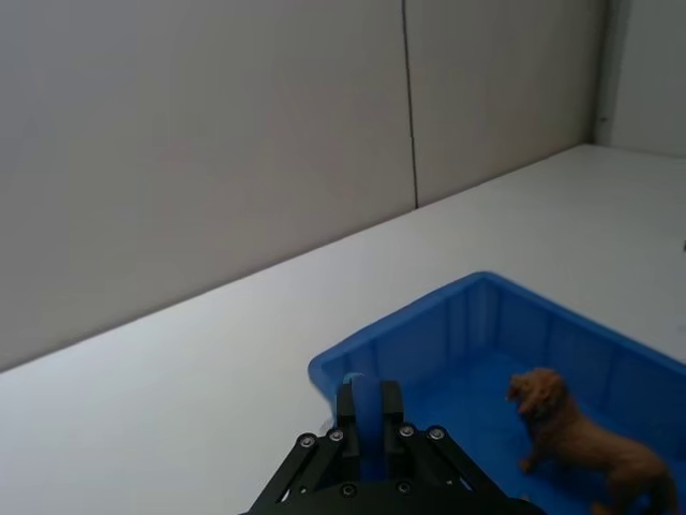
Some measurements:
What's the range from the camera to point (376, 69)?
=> about 54.7 cm
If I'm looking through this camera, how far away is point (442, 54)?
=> about 59.2 cm
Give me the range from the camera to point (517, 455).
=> about 27.9 cm
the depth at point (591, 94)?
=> about 78.9 cm
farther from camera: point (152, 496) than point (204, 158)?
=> no
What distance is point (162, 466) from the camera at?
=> about 30.9 cm
